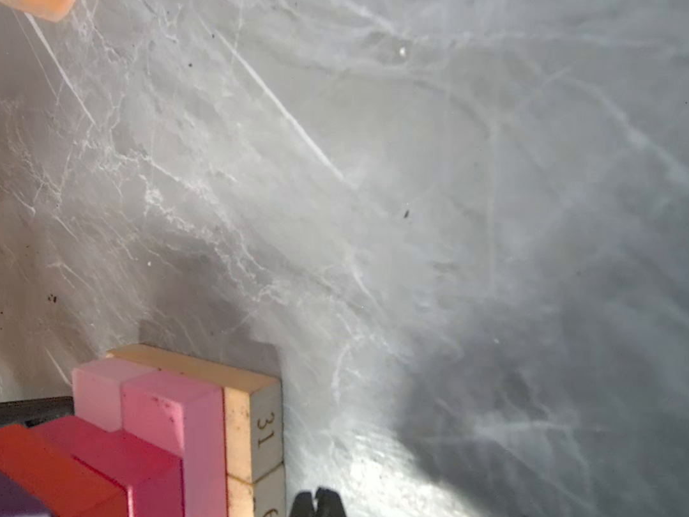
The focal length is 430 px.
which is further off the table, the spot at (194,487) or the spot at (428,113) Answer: The one that's higher is the spot at (194,487).
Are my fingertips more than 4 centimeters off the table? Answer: nope
